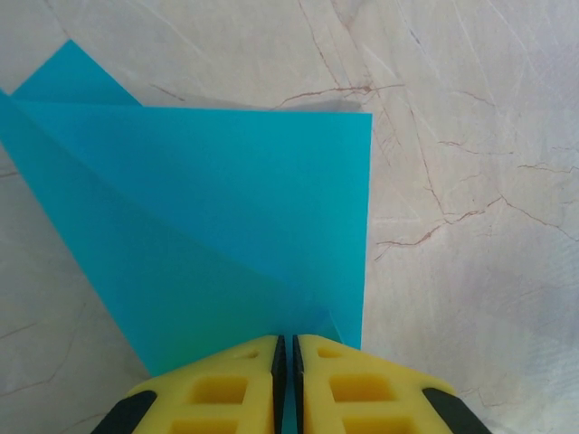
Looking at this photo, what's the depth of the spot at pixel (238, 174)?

Depth: 7.6 centimeters.

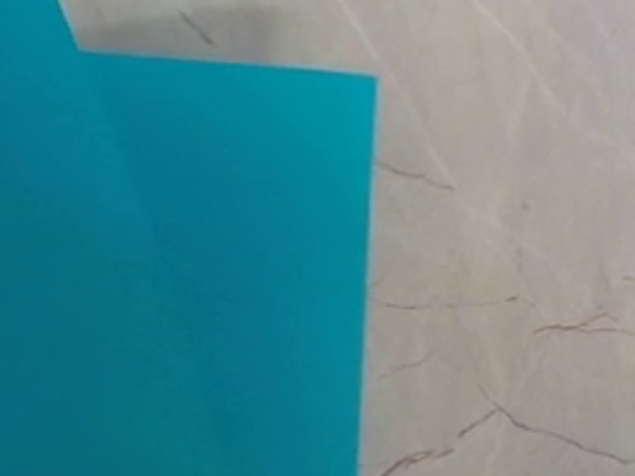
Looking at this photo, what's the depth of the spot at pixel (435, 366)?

Depth: 13.8 centimeters.

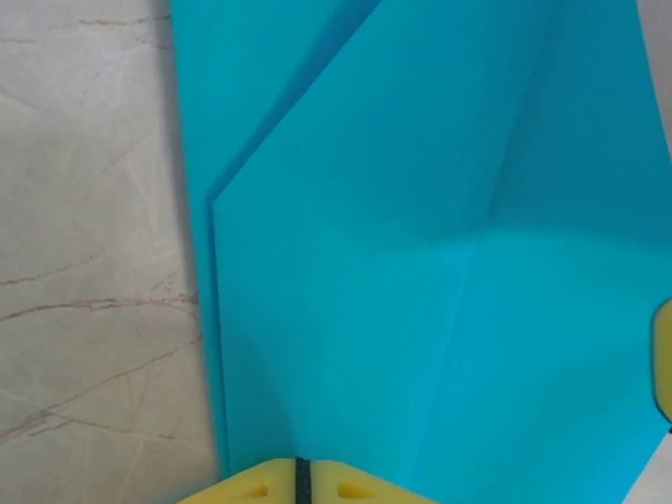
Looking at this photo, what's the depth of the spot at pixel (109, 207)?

Depth: 7.9 centimeters.

